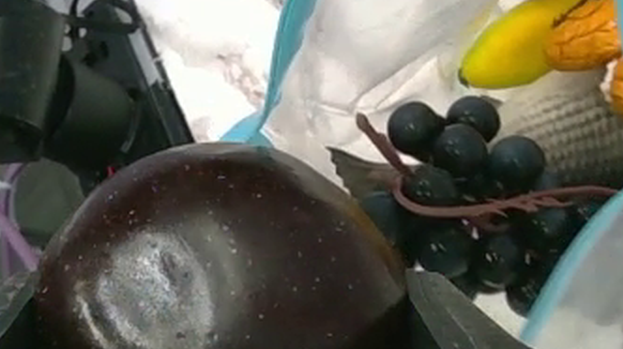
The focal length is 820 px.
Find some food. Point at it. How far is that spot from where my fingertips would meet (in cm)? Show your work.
Where the fingertips would meet: at (233, 288), depth ≈ 14.9 cm
Food: at (222, 295), depth ≈ 11.3 cm
Forward = object depth - fingertip depth = 11.3 - 14.9 = -3.6 cm
Right of the fingertips ≈ 0.0 cm
Down from the fingertips ≈ -0.3 cm
Total distance = √(forward² + right² + down²) = √((-3.6)² + 0.0² + (-0.3)²) = 3.6 cm
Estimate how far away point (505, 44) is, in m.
0.33
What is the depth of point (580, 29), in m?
0.30
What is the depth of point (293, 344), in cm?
11.2
